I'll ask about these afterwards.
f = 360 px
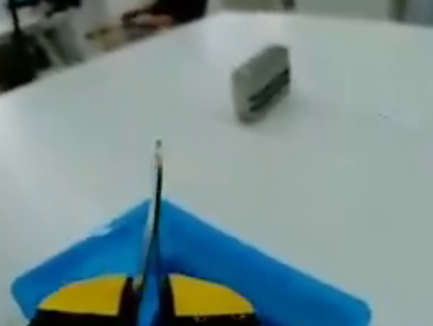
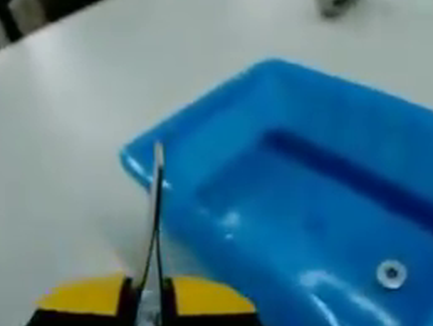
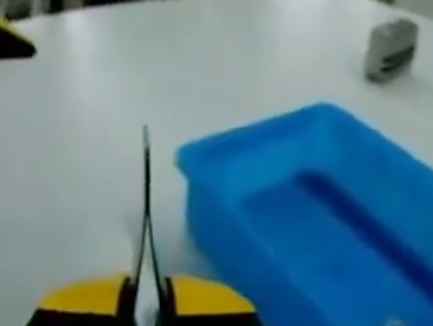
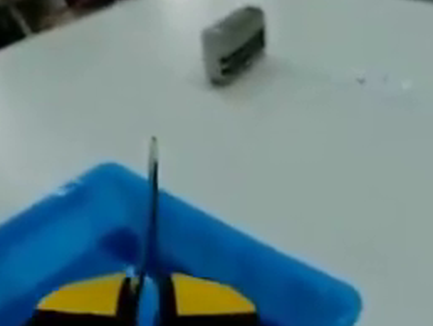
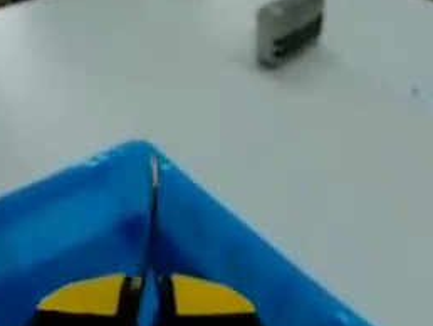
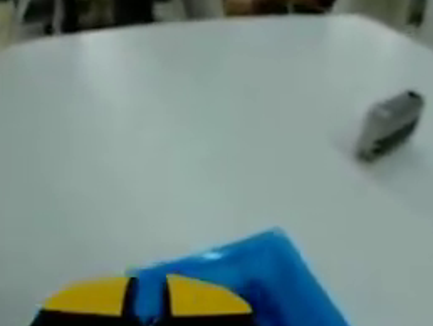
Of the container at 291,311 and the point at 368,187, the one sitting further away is the point at 368,187.
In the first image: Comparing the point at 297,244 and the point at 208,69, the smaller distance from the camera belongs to the point at 297,244.
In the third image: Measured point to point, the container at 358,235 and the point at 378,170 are 4.2 cm apart.
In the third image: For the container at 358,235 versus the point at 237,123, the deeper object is the point at 237,123.
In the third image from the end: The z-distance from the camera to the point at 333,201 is 25.4 cm.
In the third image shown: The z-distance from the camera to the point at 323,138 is 23.9 cm.
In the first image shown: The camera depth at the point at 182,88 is 58.0 cm.
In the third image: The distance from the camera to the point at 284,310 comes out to 14.2 cm.
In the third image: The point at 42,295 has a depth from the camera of 15.9 cm.
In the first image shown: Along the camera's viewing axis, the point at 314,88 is 52.0 cm out.
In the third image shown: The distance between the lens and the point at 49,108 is 31.1 cm.
